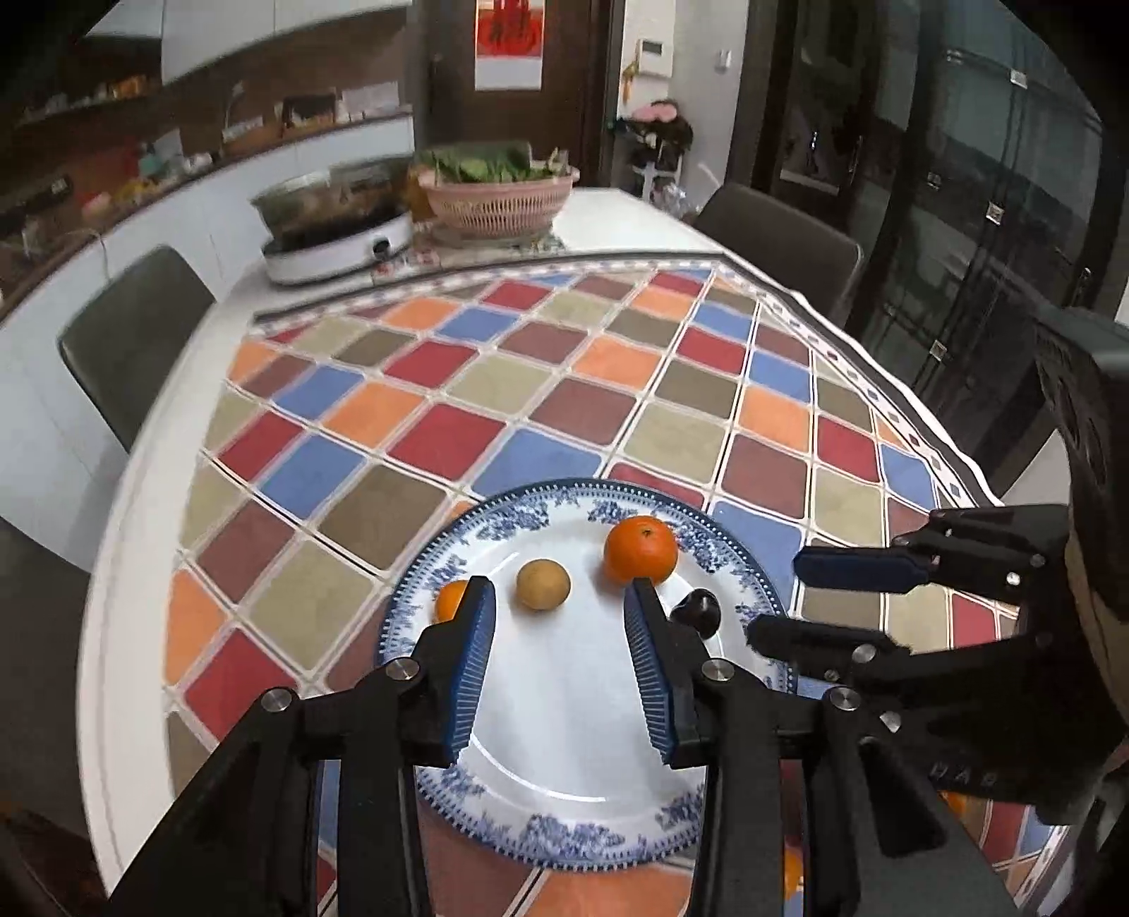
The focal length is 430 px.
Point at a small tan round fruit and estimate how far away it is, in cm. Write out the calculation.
Position in the image: (542, 580)
Edges: (516, 584), (570, 584)
Size in the image = 570 - 516 = 54 px
True size ≈ 2.8 cm
Depth = focal length * true size / size in the image = 430 * 2.8 / 54 = 22.3 cm
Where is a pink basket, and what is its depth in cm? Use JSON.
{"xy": [507, 208], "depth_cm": 50.5}
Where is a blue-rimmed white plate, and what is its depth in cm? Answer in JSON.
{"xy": [558, 781], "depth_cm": 16.5}
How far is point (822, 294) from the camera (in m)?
0.547
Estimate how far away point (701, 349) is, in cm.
40.9
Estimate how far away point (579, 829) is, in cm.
14.6
